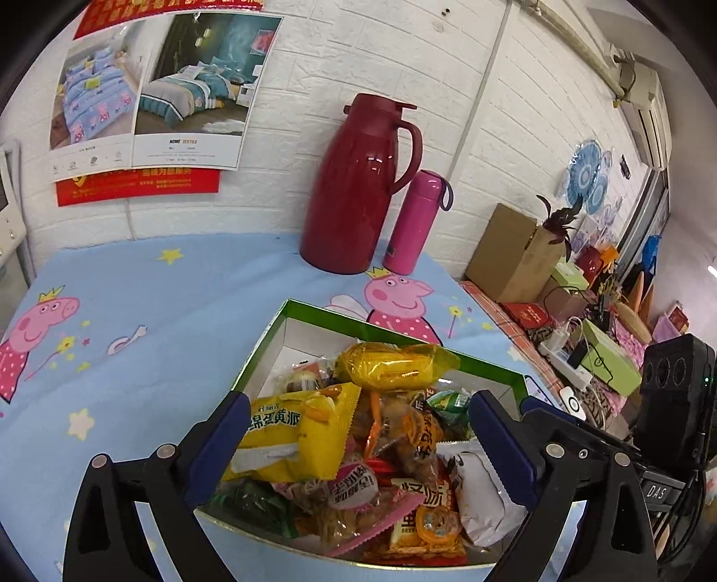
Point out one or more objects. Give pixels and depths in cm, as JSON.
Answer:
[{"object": "snack box", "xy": [314, 314], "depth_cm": 27.0}]

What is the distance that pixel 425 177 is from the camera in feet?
1.333

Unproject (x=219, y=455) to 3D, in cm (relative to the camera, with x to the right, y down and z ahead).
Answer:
(-4.8, 4.8, 7.7)

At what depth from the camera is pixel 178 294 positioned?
31.7cm

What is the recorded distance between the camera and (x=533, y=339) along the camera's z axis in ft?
2.037

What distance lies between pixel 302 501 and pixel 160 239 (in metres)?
0.487

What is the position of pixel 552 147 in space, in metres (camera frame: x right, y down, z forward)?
(0.582, -0.509, 0.565)

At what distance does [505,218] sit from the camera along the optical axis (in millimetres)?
644

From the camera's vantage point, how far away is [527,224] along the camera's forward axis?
0.585 metres

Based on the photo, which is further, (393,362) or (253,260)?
(253,260)

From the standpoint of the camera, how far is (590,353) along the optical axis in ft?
1.877

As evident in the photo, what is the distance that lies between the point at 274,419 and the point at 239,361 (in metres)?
0.123

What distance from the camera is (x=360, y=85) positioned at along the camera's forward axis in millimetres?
357

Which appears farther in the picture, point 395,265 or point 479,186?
point 479,186

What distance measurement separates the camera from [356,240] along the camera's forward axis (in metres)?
0.437

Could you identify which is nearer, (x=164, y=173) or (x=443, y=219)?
(x=164, y=173)

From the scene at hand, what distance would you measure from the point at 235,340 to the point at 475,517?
293 millimetres

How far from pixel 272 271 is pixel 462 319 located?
0.323 metres
